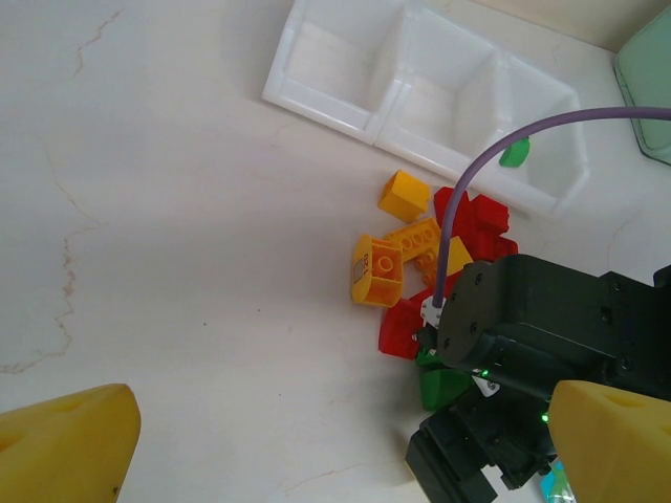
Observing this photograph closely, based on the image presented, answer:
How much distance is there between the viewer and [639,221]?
1.967 ft

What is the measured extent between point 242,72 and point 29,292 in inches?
11.13

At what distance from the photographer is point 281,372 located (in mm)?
325

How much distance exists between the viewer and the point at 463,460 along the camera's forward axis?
271 mm

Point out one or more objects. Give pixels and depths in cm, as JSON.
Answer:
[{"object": "tray", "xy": [277, 81], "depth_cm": 38.7}, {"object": "green brick", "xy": [439, 388], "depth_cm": 34.0}]

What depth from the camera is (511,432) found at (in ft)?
0.859

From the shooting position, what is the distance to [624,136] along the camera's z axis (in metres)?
0.684

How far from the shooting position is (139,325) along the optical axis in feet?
0.985

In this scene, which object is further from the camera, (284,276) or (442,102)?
(442,102)

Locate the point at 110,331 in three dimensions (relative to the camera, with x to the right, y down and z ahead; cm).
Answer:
(-16.0, 5.7, 29.1)

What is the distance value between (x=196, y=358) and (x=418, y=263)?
0.223m

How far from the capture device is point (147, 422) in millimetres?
278

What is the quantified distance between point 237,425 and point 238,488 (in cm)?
4.1

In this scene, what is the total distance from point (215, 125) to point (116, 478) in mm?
354

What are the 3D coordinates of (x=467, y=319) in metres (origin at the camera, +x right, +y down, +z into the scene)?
(0.065, 0.034, 0.204)

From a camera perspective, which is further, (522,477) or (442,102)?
(442,102)

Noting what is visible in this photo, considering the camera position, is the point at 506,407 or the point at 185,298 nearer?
the point at 506,407

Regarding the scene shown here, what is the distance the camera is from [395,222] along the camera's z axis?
42.6 centimetres
